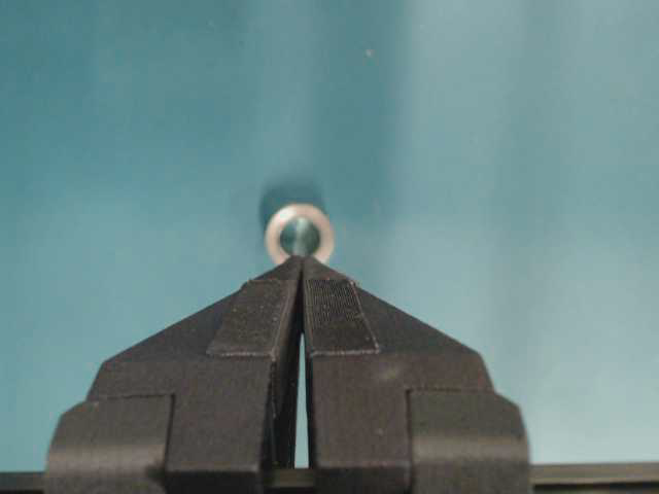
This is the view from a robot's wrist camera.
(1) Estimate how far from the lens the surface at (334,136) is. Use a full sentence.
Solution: In this image, the depth of the surface at (334,136) is roughly 23.3 centimeters.
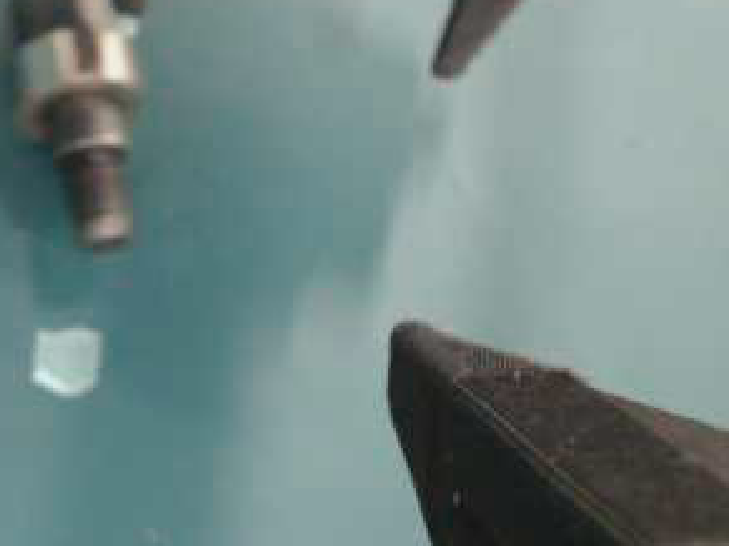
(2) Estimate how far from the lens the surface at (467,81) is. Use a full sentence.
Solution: In this image, the depth of the surface at (467,81) is roughly 31.8 centimeters.
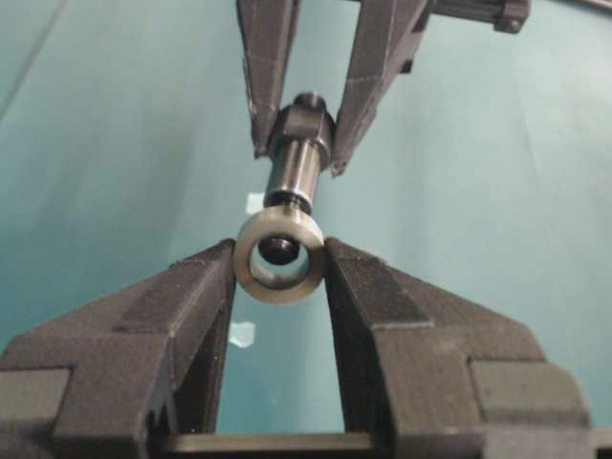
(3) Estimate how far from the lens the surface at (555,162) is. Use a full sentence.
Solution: In this image, the depth of the surface at (555,162) is roughly 39.0 centimeters.
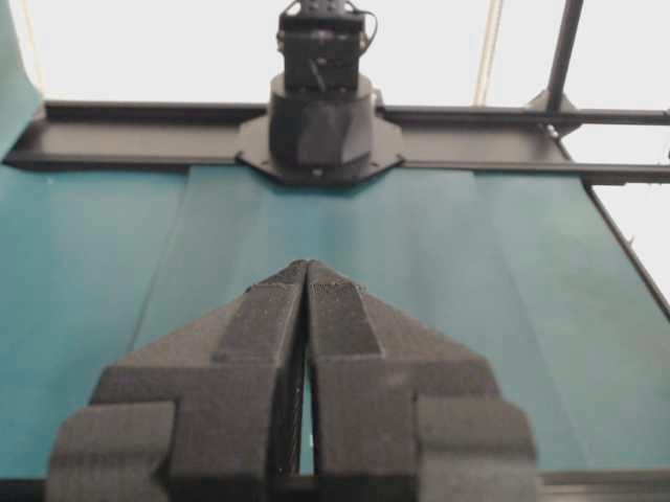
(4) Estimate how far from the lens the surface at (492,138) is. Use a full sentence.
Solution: In this image, the depth of the surface at (492,138) is roughly 82.0 centimeters.
